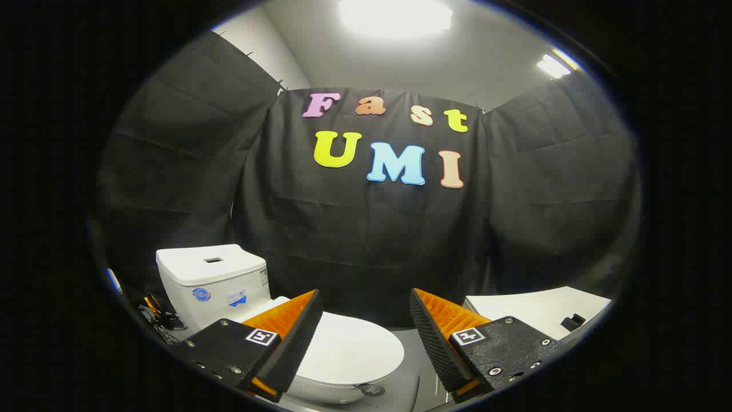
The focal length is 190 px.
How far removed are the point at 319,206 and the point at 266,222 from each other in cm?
36.2

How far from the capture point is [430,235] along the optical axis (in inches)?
42.69

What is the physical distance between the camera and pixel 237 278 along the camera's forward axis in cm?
36.9

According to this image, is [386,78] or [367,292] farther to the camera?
[386,78]

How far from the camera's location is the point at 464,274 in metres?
1.045

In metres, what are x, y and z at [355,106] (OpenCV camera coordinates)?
(-0.122, -0.937, 1.206)

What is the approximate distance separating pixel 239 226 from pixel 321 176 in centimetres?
65.2

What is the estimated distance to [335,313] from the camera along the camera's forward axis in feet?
3.281

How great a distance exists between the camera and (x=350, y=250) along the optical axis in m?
1.046

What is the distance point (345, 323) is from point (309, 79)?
3.477 m

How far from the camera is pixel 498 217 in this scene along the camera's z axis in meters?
0.939

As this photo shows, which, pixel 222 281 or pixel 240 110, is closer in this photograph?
pixel 222 281

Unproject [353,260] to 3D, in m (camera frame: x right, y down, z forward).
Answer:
(-0.105, 0.305, 1.041)

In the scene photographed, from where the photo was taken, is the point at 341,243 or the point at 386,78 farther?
the point at 386,78

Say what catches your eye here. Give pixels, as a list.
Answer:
- white tabletop (532,309)
- white lid (349,348)

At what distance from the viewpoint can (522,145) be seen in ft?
2.739

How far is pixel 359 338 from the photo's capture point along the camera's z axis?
0.378m

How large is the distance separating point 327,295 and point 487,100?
10.361ft
